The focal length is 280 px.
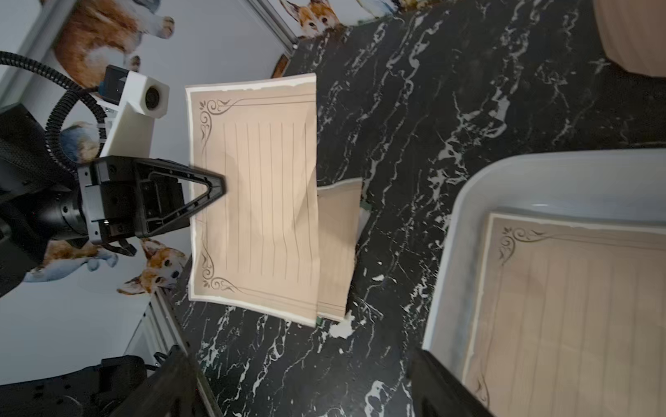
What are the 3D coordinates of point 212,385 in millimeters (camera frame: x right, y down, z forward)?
(-209, 282, 454)

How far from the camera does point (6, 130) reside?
0.19 meters

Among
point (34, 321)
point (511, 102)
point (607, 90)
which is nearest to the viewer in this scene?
point (607, 90)

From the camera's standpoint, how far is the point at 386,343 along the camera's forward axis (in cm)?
32.1

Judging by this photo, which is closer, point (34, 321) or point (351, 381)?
point (351, 381)

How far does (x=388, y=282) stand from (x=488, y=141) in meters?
0.19

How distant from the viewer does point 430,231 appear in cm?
34.1

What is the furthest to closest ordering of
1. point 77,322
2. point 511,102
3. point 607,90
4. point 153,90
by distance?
point 77,322 > point 511,102 > point 607,90 > point 153,90

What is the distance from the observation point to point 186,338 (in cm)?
54.6

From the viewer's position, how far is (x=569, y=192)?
252 mm

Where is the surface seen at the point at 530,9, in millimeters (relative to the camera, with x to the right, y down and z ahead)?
(241, -230, 372)

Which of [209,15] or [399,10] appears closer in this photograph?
[399,10]

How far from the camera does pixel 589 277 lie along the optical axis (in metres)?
0.24

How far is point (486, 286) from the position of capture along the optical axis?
0.877 ft

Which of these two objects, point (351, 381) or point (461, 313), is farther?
point (351, 381)

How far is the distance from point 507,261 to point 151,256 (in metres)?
0.74

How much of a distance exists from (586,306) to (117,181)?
378 mm

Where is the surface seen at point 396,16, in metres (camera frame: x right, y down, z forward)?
(0.114, -0.330, 0.524)

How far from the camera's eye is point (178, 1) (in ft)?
1.84

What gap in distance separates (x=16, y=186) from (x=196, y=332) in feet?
1.37

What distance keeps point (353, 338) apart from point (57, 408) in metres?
0.39

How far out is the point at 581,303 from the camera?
9.39 inches

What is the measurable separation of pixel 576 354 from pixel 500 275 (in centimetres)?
6.7
